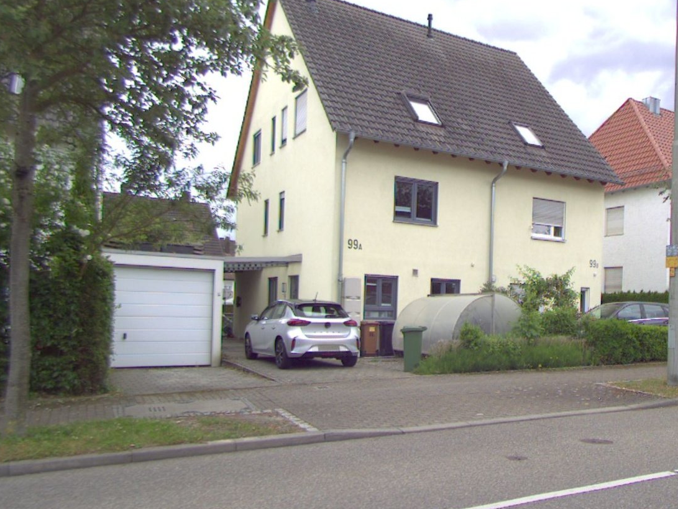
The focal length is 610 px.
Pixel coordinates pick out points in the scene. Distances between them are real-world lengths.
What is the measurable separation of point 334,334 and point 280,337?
1110mm

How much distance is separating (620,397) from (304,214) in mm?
11470

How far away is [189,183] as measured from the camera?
995cm

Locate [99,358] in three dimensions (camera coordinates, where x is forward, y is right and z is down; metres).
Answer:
(9.92, -3.55, 1.52)

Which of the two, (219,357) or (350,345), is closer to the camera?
(350,345)

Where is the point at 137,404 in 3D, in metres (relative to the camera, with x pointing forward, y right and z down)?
(8.47, -2.59, 1.90)

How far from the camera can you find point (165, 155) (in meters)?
8.18

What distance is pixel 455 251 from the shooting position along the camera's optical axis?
1812 cm

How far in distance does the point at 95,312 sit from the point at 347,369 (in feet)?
13.9

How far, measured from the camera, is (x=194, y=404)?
8446mm

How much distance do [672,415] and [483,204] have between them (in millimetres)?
11675

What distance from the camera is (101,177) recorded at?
9.78 meters

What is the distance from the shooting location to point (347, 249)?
1682 cm

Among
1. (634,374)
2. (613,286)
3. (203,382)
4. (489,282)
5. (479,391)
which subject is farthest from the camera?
(613,286)

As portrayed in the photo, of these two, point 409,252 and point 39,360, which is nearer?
point 39,360

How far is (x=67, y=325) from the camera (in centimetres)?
961

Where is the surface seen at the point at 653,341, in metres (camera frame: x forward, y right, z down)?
(14.28, 7.89, 2.07)

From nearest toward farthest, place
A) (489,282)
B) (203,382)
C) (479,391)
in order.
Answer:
(479,391) → (203,382) → (489,282)

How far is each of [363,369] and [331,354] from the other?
3.59 metres

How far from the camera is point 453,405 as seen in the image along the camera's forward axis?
832cm

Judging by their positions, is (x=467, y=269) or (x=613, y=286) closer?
(x=467, y=269)

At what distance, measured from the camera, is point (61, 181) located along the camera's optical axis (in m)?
10.2

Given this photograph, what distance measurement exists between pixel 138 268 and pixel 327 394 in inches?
293
